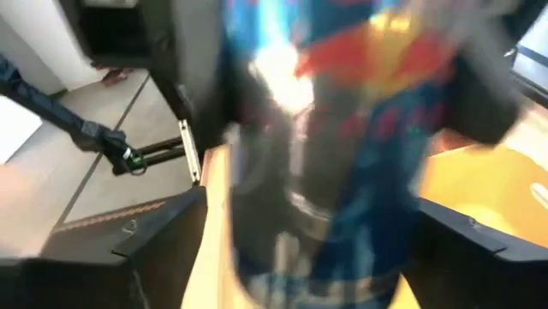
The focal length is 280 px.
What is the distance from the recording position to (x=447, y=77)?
55 millimetres

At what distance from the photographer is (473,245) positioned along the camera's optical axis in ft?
0.207

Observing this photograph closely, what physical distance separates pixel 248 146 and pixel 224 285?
46.0 centimetres

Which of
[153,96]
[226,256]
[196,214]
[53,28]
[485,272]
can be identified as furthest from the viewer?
[53,28]

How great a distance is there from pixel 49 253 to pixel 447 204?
7.706ft

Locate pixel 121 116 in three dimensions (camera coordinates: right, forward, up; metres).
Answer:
(-1.594, 2.936, 0.380)

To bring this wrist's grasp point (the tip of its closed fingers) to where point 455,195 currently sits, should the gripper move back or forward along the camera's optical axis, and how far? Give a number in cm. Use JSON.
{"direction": "forward", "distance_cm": 30.5}

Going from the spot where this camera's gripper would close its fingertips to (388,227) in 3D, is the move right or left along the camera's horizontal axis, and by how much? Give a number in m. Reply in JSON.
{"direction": "right", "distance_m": 0.017}

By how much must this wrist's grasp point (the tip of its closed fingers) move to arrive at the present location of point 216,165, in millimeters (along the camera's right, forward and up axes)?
(-149, 585, -13)

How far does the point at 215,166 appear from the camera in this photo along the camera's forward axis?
0.693m

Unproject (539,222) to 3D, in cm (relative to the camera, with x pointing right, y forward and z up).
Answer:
(32.8, 33.9, -8.6)

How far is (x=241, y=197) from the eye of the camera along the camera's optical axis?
2.75 inches

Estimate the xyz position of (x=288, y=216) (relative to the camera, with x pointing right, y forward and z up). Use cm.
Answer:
(0.4, 6.4, -1.5)

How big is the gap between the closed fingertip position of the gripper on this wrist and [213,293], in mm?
419

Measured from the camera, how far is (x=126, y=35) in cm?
12.5

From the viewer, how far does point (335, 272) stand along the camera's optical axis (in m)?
0.066

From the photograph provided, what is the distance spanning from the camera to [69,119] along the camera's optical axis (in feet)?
2.331

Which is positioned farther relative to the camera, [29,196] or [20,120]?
[20,120]

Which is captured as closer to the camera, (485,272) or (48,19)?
(485,272)

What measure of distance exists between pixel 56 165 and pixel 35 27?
1.827m

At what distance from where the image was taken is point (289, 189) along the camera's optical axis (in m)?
0.062

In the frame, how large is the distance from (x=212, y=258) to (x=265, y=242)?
18.82 inches

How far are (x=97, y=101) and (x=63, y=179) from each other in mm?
1389

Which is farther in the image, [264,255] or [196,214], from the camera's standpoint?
[196,214]

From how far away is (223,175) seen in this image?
25.87 inches

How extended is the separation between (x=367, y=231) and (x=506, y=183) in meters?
0.424

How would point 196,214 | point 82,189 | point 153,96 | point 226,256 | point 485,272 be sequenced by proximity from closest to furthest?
1. point 485,272
2. point 196,214
3. point 226,256
4. point 82,189
5. point 153,96
